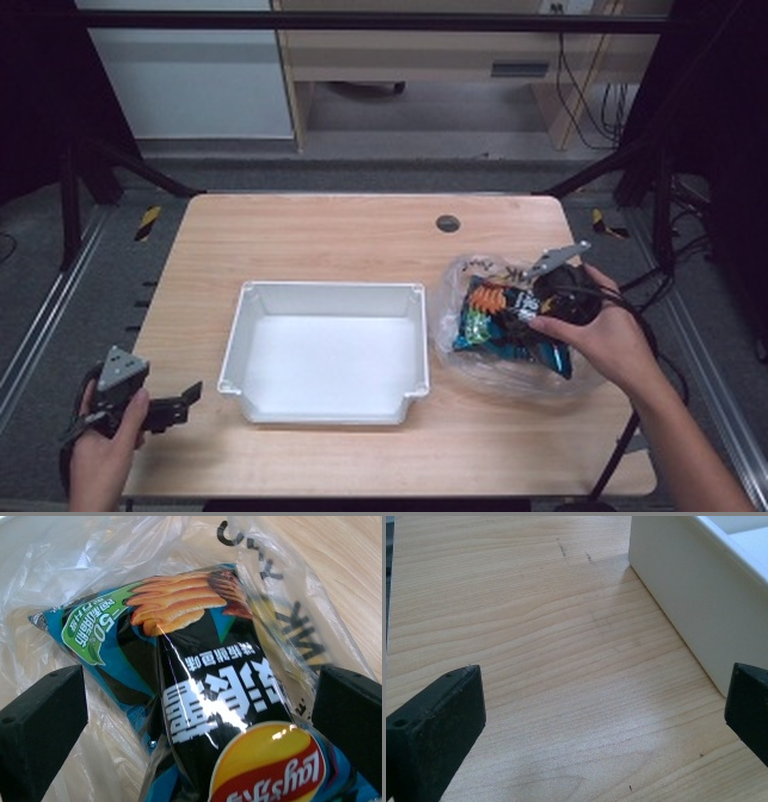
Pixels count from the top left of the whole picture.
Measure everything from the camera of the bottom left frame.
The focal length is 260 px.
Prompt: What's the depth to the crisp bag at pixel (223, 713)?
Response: 110 millimeters

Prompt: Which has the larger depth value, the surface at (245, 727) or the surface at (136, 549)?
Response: the surface at (136, 549)

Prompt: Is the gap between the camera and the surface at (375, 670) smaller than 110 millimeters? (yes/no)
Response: no

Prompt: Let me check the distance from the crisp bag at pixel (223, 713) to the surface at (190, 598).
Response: 66 millimeters

